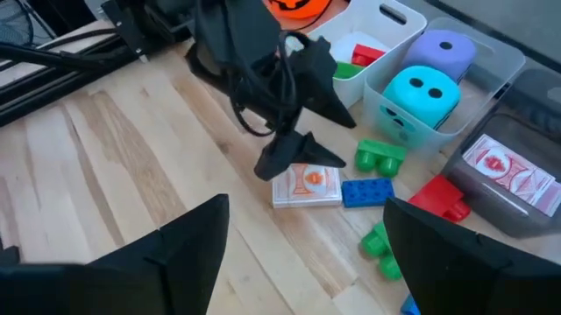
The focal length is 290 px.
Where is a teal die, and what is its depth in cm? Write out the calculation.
Location: (422, 90)
Edge pixels: (398, 74), (452, 110)
Apparent size = sqrt((452 - 398)**2 + (110 - 74)**2) = 65 px
Physical size ~ 8.2 cm
Depth = focal length * physical size / apparent size = 290 * 8.2 / 65 = 36.6 cm
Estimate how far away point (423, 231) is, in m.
0.081
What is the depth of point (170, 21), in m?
0.265
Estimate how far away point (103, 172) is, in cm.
43.9
